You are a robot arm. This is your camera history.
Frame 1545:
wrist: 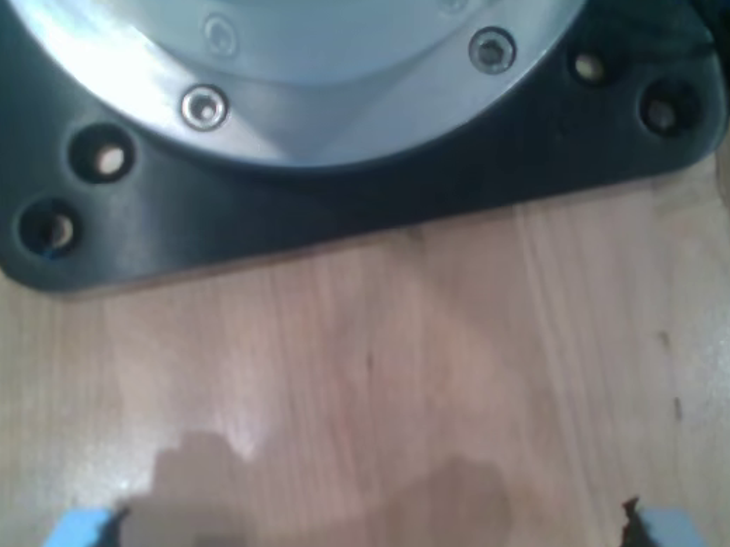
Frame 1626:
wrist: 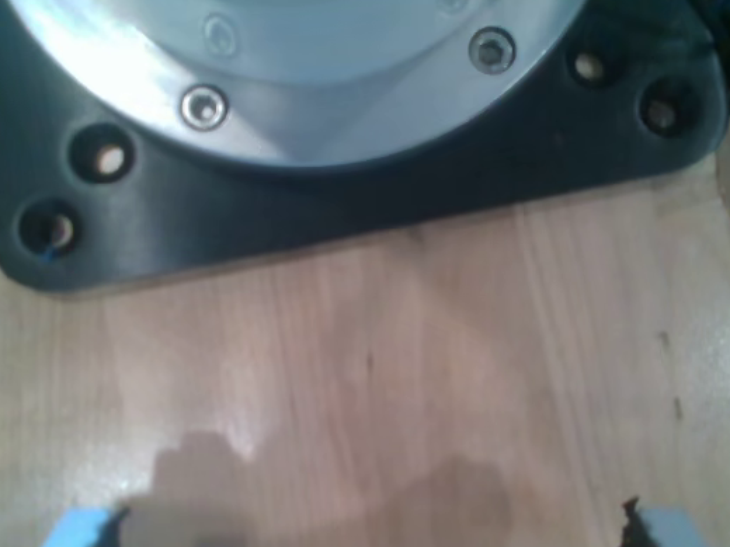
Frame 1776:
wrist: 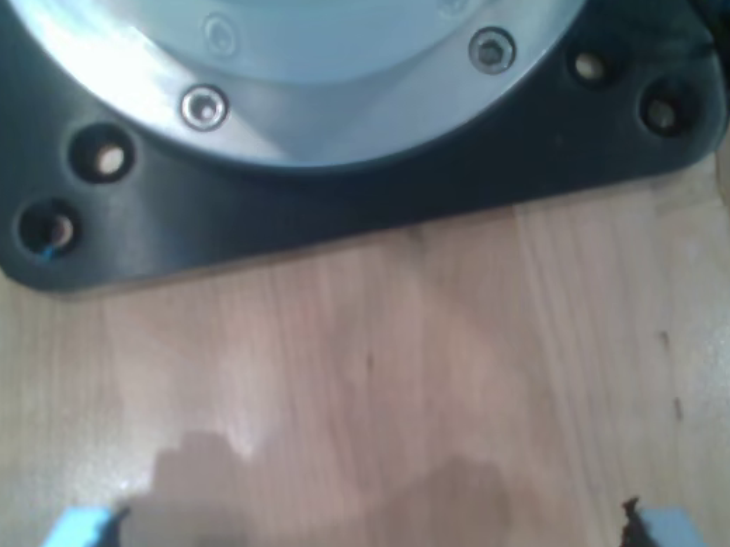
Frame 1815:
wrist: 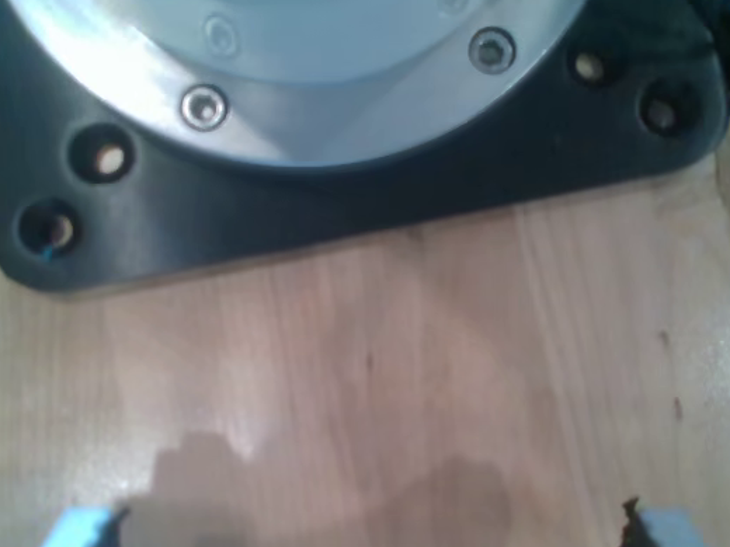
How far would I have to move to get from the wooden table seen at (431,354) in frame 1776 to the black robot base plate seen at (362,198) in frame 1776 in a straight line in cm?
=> 3.6 centimetres.
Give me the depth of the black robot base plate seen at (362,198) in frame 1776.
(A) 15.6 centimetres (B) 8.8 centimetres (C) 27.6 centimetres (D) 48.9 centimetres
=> A
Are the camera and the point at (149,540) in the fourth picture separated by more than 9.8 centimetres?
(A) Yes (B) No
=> A
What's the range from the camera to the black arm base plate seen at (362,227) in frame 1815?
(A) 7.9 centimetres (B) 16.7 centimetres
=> B
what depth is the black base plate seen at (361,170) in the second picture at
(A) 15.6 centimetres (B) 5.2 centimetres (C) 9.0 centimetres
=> A
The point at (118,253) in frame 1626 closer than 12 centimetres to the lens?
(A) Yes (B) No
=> B
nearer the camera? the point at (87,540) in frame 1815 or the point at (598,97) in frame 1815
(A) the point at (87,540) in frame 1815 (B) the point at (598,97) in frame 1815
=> A
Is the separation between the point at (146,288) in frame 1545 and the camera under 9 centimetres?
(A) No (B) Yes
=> A
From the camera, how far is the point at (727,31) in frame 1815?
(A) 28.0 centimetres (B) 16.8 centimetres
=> B
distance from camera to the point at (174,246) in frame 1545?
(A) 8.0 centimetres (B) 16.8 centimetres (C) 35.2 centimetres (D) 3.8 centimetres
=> B
